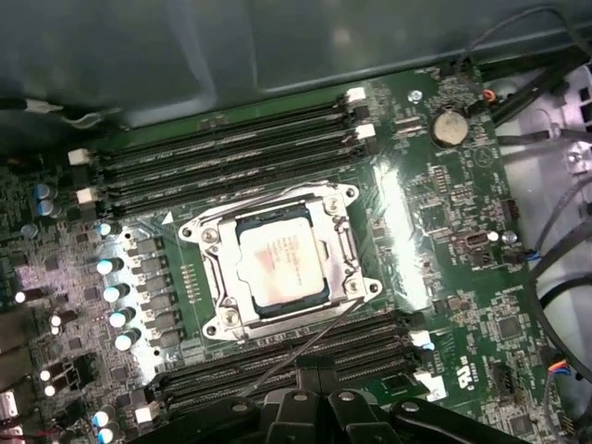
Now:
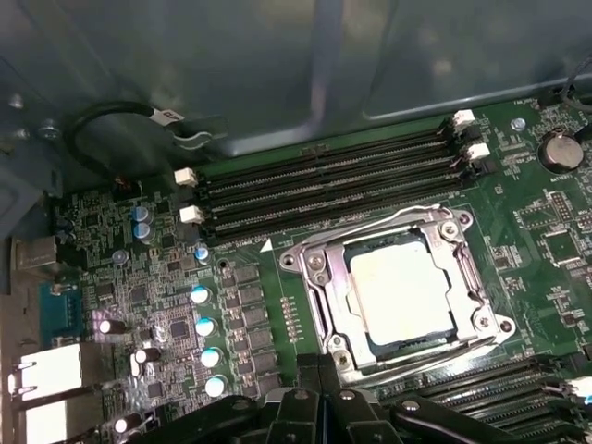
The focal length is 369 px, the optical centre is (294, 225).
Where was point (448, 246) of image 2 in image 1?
[330, 220]
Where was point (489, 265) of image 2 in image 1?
[368, 235]
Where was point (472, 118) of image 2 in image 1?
[362, 97]
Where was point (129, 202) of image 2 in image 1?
[31, 176]
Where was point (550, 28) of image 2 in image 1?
[432, 15]
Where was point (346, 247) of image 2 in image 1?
[238, 221]
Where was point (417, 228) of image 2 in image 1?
[304, 203]
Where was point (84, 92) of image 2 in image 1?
out of view
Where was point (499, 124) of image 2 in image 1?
[396, 95]
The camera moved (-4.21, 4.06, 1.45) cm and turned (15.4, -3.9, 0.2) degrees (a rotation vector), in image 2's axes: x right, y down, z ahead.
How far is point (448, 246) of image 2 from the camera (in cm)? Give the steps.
Match in image 1: (330, 220)
Lens distortion: small
Without the rotation = (330, 220) rotated by (-15.4, 3.9, -0.2) degrees = (358, 322)
Parallax in x = 358 - 448 = -90 px
Pixels from centre = 358 - 294 = 64 px
Depth = (focal length * move right - pixels from centre * move ahead) / parallax = (369 * (-4.21) - 64 * 1.45) / (-90) = (-1553.49 - 92.8) / (-90) = -1646.29 / (-90) = 18.3 cm
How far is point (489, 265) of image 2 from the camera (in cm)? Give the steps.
Match in image 1: (368, 235)
Lens distortion: small
Without the rotation = (368, 235) rotated by (-15.4, 3.9, -0.2) degrees = (399, 338)
Parallax in x = 399 - 489 = -90 px
Pixels from centre = 399 - 294 = 105 px
Depth = (focal length * move right - pixels from centre * move ahead) / parallax = (369 * (-4.21) - 105 * 1.45) / (-90) = (-1553.49 - 152.25) / (-90) = -1705.74 / (-90) = 19.0 cm
